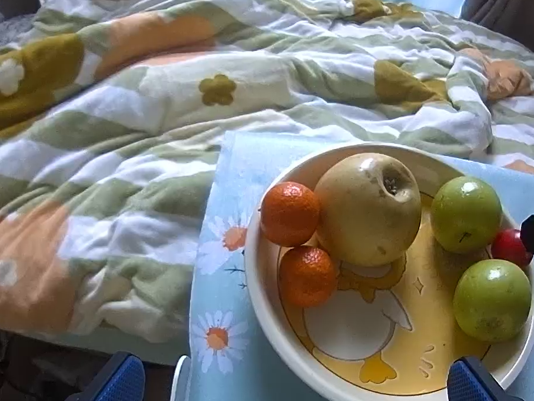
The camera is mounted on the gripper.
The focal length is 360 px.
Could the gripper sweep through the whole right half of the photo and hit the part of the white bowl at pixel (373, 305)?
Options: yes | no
yes

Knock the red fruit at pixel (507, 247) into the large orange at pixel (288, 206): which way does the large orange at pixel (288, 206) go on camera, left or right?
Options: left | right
left

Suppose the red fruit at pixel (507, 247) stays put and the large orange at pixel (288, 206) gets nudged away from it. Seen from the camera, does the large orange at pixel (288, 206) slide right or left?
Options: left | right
left

